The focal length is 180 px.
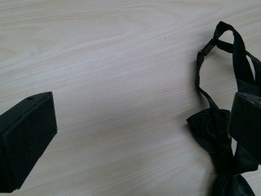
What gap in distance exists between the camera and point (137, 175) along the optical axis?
0.525ft

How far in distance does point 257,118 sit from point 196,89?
110 millimetres

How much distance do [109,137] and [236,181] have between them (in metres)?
0.12

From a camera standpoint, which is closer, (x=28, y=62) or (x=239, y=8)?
(x=28, y=62)

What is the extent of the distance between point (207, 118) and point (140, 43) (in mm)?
102

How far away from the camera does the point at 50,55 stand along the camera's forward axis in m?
0.18

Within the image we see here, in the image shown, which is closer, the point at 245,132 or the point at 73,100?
the point at 245,132

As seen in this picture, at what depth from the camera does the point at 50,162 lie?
157mm

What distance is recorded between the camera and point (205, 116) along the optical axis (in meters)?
0.16

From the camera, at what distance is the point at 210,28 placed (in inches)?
7.98

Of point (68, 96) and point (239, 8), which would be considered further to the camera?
point (239, 8)

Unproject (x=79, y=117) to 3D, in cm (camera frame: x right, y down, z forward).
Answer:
(-4.8, 1.8, 16.8)

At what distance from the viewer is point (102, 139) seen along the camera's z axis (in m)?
0.17

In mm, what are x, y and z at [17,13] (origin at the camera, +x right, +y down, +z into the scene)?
(-121, -90, 187)

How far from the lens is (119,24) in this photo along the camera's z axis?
0.20 m

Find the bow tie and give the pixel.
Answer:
(218, 126)

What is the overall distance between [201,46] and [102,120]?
135mm

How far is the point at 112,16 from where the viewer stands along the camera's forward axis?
0.20 meters
